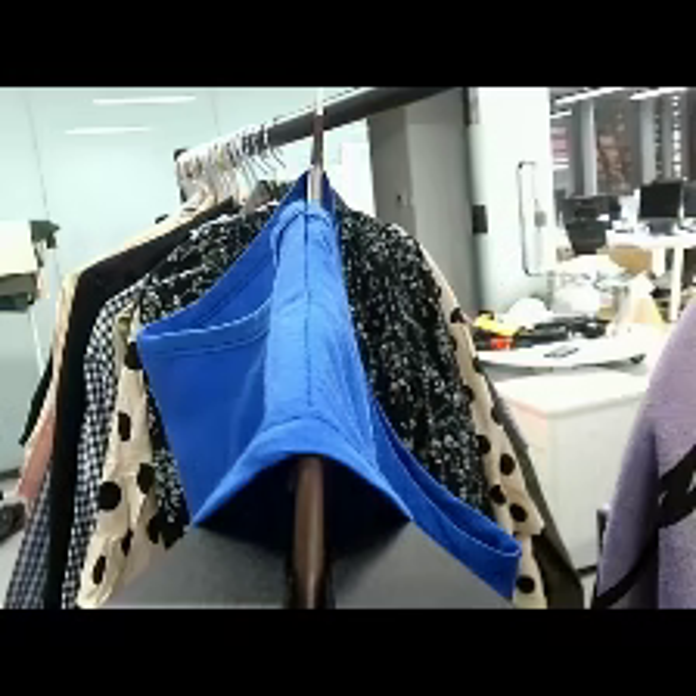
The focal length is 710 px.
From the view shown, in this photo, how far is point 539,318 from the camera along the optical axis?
10.526 ft

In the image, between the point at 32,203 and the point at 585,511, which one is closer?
the point at 585,511

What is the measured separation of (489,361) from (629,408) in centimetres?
53.3

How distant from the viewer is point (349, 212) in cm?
78.5

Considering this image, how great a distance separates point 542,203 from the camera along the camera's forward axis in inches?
153.53

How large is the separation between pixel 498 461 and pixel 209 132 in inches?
124.11

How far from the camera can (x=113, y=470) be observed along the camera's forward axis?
665mm

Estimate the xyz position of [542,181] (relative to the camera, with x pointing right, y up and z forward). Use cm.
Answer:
(130.7, 110.2, 388.6)

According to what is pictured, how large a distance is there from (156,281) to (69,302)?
121 mm

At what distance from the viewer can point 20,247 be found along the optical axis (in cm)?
333.2

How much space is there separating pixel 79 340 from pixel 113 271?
79mm

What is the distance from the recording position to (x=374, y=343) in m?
0.770

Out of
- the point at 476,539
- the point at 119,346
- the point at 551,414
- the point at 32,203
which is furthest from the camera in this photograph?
the point at 32,203

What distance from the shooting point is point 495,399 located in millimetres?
916

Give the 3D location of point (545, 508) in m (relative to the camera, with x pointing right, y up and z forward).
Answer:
(0.331, -0.168, 0.970)

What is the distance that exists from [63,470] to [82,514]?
0.177ft

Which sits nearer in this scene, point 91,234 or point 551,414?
point 551,414

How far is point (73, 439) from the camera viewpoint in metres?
0.725

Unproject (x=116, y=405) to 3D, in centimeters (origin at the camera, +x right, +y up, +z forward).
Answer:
(-17.4, -2.0, 67.0)

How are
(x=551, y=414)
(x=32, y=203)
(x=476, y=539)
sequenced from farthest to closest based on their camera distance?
(x=32, y=203) > (x=551, y=414) > (x=476, y=539)

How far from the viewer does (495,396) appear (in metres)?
0.919

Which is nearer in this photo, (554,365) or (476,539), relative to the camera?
(476,539)

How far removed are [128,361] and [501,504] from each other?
20.63 inches
